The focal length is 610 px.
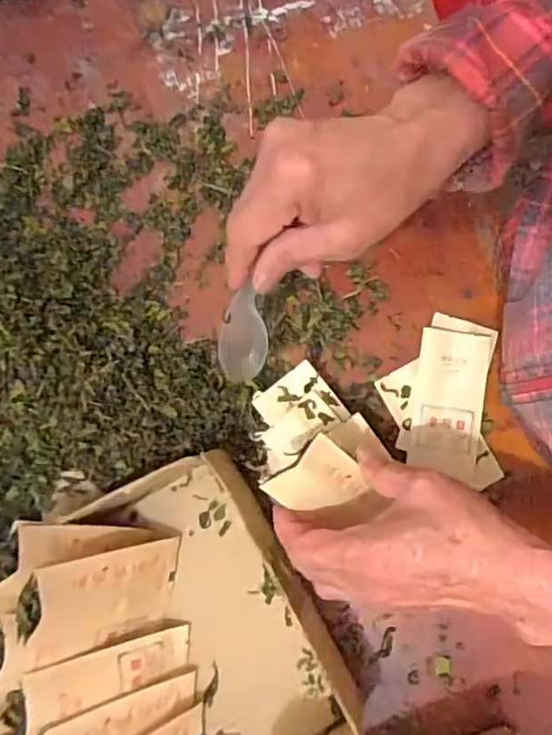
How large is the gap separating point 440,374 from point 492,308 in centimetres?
7.2

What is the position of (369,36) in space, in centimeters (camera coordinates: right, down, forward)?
(8.1, -29.0, 50.9)

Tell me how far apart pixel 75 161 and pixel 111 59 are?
9.9cm

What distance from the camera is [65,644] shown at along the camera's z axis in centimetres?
42.2

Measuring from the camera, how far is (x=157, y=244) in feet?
1.675

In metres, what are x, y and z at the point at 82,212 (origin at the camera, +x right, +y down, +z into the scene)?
(-0.159, -0.130, 0.518)

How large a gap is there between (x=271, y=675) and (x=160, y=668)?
0.078 m

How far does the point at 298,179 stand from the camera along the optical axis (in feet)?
0.960

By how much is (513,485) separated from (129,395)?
294mm

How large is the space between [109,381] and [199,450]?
82mm

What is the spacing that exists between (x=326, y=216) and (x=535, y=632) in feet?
0.825

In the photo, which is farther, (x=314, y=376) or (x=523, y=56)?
(x=314, y=376)

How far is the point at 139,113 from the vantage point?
0.525 meters

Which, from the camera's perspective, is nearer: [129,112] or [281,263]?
[281,263]

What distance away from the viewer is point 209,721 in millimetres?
458

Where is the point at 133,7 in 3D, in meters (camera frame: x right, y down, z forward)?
(-0.126, -0.322, 0.538)

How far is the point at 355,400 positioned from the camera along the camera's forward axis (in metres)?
0.478

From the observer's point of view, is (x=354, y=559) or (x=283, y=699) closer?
(x=354, y=559)

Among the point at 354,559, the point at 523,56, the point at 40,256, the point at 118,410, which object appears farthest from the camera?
the point at 40,256

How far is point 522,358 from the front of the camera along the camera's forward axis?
33.0 cm

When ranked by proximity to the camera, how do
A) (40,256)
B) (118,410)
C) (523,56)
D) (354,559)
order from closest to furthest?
(523,56) → (354,559) → (118,410) → (40,256)

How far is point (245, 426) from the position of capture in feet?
1.525

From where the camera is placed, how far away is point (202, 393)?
0.473m
